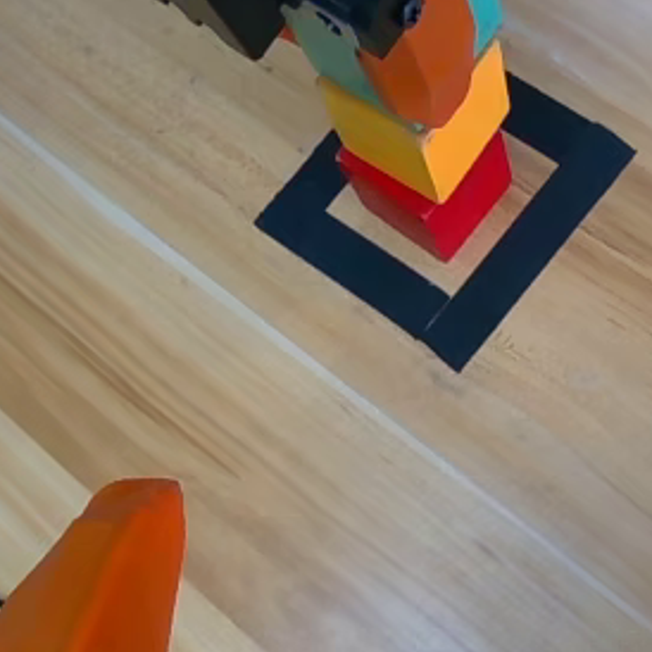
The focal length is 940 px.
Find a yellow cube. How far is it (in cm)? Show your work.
Location: (429, 163)
Endpoints: (349, 147), (505, 114)
Size in pixels = √((505 - 349)² + (147 - 114)²) = 159 px
True size ≈ 4.9 cm
Depth = focal length · true size / size in pixels = 940 · 4.9 / 159 = 29.0 cm
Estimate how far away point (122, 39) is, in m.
0.385
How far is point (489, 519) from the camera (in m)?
0.321
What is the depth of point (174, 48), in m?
0.380
